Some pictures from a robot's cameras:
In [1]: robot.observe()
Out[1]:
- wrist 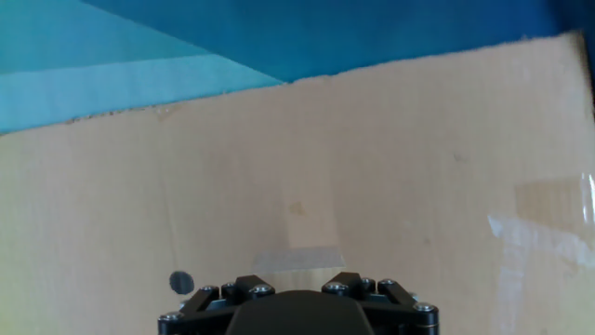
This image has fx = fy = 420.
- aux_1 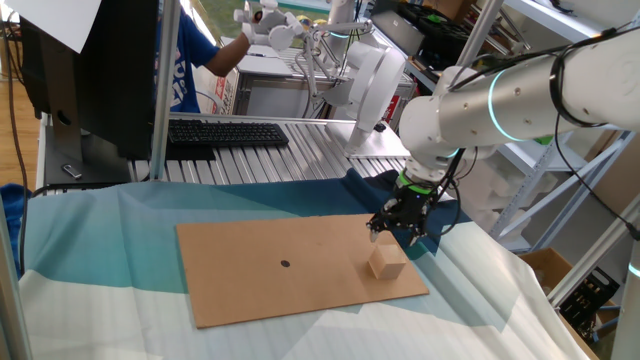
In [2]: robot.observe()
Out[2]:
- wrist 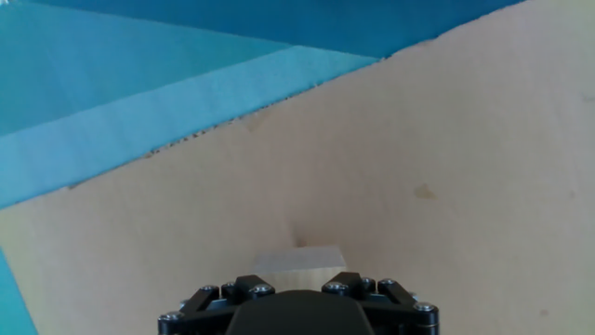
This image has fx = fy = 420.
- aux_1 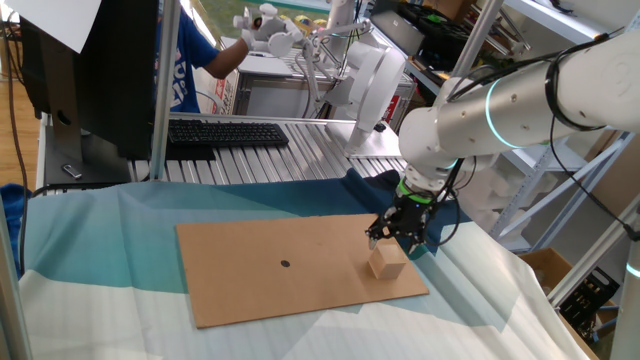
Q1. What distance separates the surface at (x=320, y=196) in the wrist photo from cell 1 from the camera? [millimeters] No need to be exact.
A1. 354 millimeters

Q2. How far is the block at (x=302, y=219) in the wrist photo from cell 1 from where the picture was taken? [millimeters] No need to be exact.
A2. 357 millimeters

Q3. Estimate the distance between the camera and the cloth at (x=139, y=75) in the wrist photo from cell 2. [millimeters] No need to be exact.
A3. 332 millimeters

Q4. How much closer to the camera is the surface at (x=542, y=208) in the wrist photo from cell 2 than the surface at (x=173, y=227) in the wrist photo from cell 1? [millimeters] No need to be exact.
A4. 49 millimeters

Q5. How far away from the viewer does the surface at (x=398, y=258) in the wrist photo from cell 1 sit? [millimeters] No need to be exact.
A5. 351 millimeters

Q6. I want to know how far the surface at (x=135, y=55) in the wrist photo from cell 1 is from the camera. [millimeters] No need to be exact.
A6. 368 millimeters

